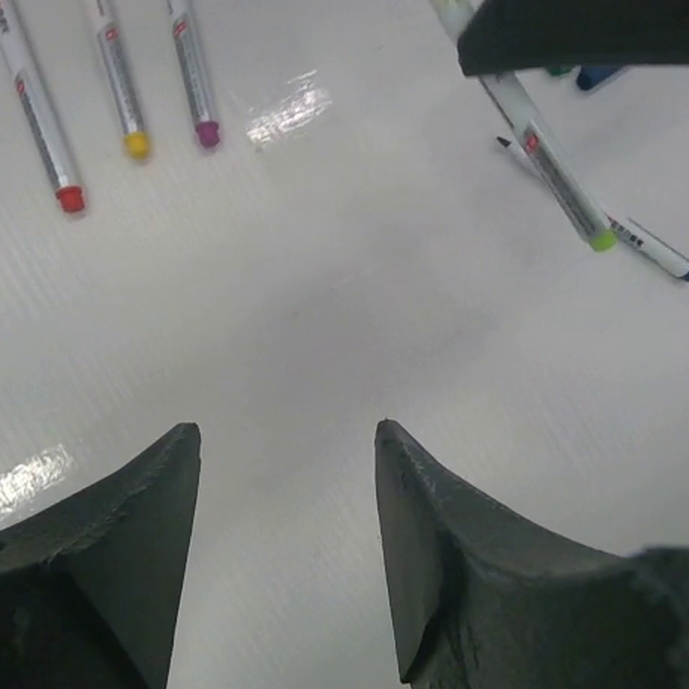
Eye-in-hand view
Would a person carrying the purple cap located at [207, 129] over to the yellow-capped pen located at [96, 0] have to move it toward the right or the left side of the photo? left
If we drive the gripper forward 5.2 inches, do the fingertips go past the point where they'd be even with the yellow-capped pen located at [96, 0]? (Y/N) N.
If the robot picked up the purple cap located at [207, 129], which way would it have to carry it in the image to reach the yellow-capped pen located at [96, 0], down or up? up
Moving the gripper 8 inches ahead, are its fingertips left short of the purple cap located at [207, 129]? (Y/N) N.
